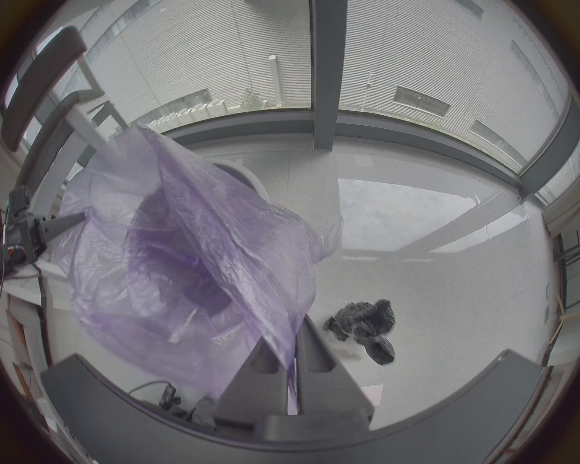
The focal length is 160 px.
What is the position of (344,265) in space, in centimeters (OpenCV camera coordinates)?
(13.1, 8.0, 35.9)

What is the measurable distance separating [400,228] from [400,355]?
0.326 metres

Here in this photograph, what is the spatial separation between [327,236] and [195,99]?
0.735 metres

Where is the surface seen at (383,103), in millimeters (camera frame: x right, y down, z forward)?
(342, -470, 412)

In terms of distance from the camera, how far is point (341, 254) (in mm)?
369

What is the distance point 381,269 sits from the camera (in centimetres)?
34.5

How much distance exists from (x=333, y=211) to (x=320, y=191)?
7.2 cm

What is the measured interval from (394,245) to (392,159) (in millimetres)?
324

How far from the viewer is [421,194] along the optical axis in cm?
40.8

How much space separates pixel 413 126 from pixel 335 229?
1.890ft

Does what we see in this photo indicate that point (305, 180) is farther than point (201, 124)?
No

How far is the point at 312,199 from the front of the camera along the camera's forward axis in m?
0.431

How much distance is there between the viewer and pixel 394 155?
47.4cm

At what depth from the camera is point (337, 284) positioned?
1.132 feet

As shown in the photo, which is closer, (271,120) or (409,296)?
(409,296)

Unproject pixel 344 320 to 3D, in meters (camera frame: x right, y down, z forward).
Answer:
(0.094, 0.151, 0.239)

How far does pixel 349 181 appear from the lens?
0.444m

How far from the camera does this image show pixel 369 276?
1.126 feet

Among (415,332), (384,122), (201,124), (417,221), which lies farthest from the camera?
(201,124)

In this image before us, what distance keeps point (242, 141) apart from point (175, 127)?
1.297 feet

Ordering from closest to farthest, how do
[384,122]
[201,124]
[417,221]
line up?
1. [417,221]
2. [384,122]
3. [201,124]

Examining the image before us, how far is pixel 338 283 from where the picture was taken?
1.135 ft

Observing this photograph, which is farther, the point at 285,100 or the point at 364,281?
the point at 285,100
